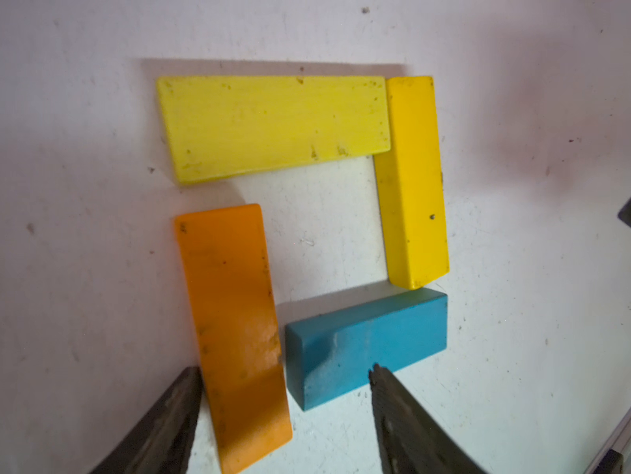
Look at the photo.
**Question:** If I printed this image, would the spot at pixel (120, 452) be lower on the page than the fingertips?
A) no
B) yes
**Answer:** B

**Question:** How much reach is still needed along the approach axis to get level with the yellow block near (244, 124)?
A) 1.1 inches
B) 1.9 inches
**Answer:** A

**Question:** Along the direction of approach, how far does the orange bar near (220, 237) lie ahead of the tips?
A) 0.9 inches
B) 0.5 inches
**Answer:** B

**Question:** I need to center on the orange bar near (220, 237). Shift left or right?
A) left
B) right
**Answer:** A

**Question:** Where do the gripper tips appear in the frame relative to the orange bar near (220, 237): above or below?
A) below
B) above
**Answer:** A

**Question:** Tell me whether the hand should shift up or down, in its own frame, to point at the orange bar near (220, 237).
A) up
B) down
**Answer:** A

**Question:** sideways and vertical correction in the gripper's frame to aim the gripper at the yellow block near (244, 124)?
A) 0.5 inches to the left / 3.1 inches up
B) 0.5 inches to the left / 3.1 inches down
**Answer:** A

